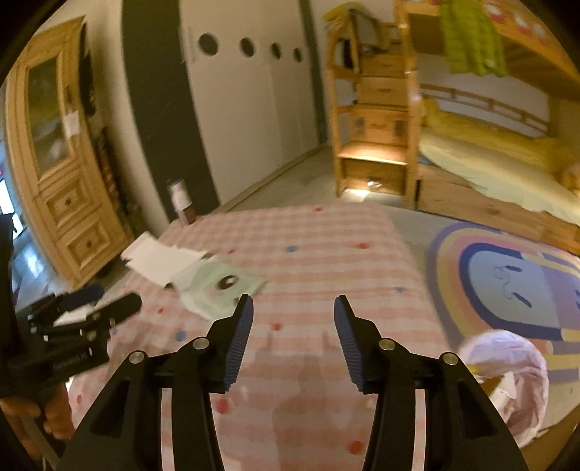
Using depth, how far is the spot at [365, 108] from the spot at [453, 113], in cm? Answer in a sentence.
That's roughly 125.0 cm.

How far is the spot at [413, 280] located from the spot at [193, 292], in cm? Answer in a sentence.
It comes to 27.7 cm.

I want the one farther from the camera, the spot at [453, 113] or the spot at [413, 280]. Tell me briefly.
The spot at [453, 113], by depth.

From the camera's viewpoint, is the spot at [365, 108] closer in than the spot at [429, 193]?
no

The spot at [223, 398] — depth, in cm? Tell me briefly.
15.9 cm.

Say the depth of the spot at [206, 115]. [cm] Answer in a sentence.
It's 105.9 cm away.

